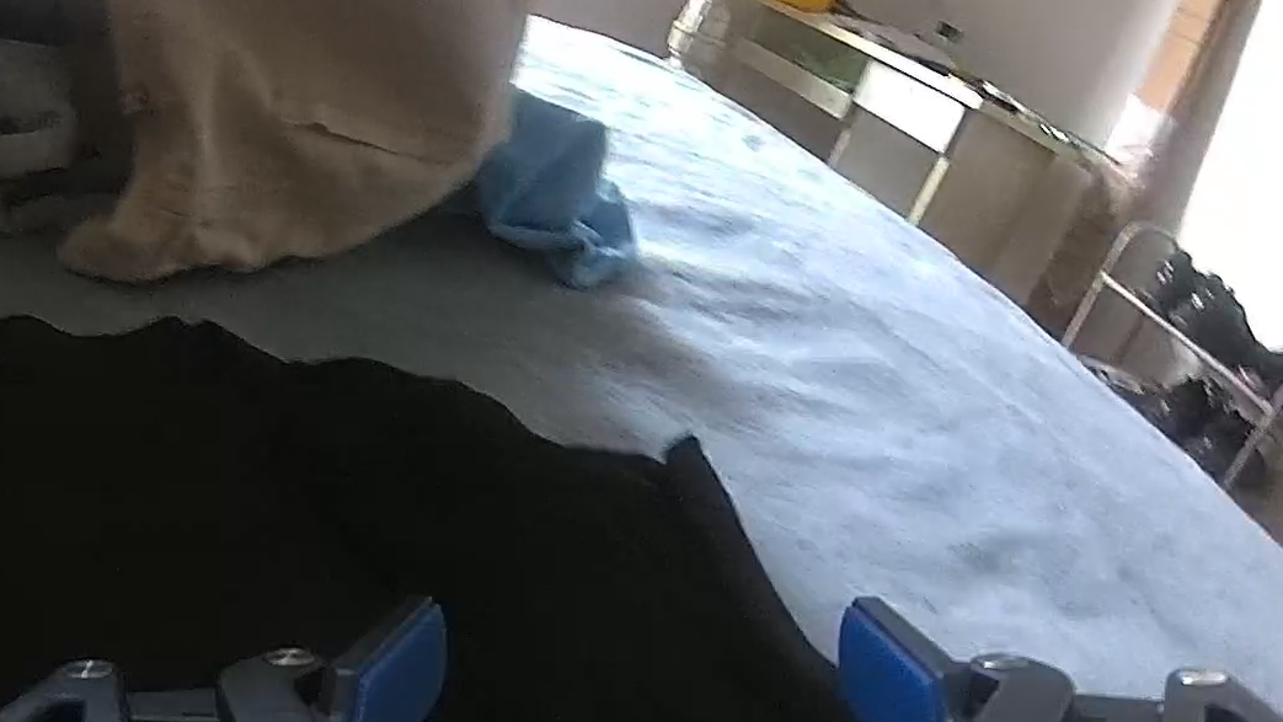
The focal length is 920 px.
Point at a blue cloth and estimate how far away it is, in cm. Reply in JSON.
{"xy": [561, 199], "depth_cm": 42.8}
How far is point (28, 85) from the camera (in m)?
0.26
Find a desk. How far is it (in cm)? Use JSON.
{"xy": [918, 101], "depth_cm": 166.2}
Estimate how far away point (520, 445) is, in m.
0.28
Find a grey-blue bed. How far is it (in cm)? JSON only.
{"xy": [942, 421], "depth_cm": 47.8}
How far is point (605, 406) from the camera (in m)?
0.35
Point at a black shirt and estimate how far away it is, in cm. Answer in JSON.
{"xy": [143, 519], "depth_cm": 20.0}
